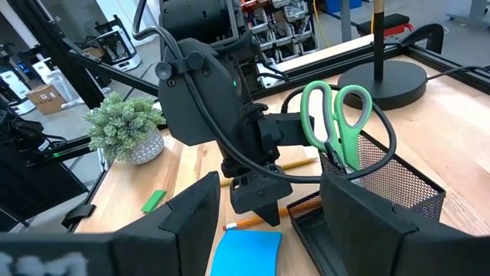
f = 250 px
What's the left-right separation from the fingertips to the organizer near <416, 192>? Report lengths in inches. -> Right by 5.4 in
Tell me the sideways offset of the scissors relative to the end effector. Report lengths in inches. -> Right by 3.7 in
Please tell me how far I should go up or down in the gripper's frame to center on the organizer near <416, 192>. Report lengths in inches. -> Down by 2.5 in
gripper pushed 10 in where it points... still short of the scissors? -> No
